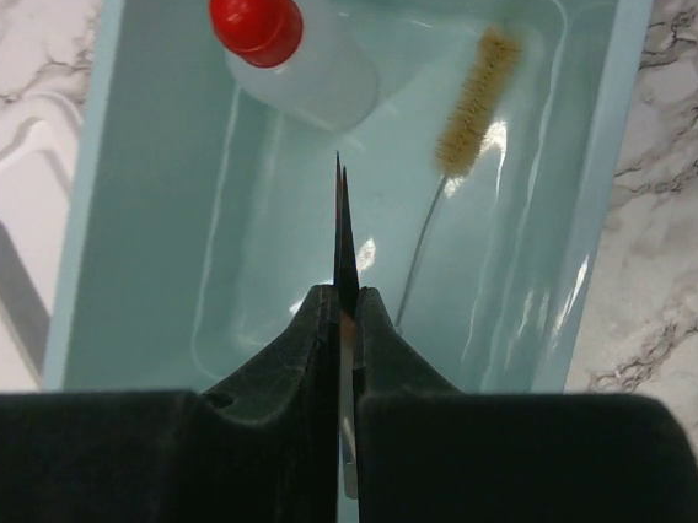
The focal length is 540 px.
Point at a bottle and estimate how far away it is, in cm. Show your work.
Pixel: (299, 63)
Opposite edges: (239, 82), (332, 6)
Apparent span = sqrt((332 - 239)**2 + (82 - 6)**2) = 120 px
Physical span ~ 5.6 cm
Distance from the camera = focal length * physical span / apparent span = 540 * 5.6 / 120 = 25.2 cm
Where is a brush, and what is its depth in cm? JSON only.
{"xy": [498, 50], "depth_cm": 31.5}
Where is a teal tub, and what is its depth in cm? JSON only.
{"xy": [198, 253], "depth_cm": 31.7}
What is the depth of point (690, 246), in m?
0.31
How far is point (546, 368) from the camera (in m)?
0.19
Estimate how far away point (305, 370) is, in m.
0.09
